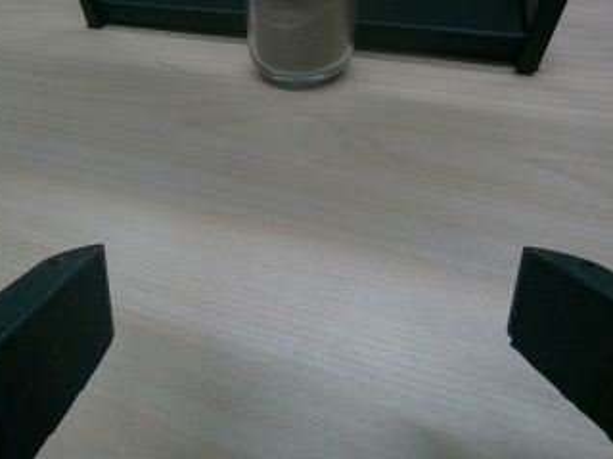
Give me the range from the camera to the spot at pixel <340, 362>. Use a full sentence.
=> From where the picture was taken, the spot at pixel <340, 362> is about 0.12 m away.
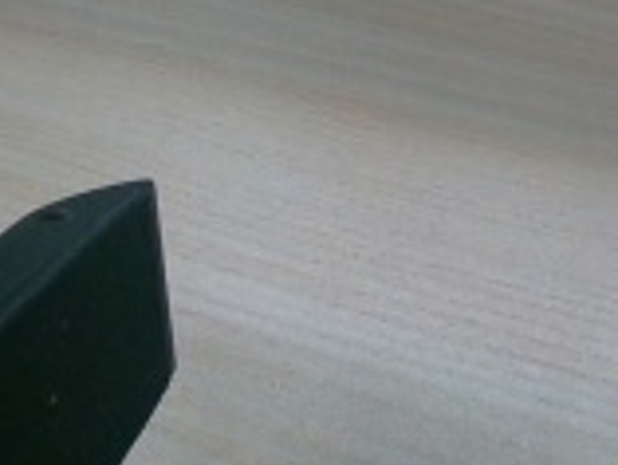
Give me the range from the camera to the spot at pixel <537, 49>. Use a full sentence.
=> From where the picture was taken, the spot at pixel <537, 49> is about 0.16 m away.
